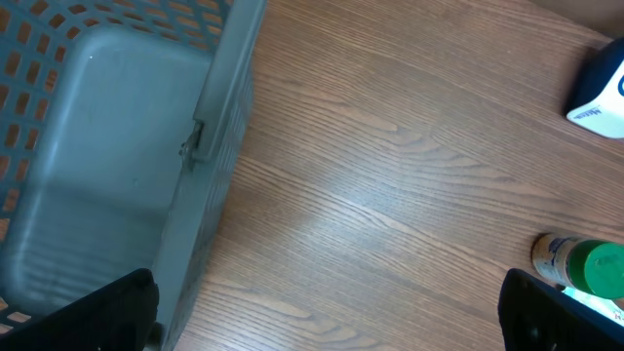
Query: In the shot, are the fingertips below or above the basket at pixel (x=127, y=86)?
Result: In the shot, the fingertips are below the basket at pixel (x=127, y=86).
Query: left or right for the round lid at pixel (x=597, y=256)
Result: right
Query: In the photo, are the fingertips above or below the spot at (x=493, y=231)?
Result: In the photo, the fingertips are below the spot at (x=493, y=231).
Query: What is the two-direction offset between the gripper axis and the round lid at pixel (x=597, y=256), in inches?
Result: Move 13 inches to the right and 7 inches down.
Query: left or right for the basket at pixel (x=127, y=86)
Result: left
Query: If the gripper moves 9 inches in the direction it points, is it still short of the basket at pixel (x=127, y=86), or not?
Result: yes
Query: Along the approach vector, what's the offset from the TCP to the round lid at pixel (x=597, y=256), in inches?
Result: 9 inches more.
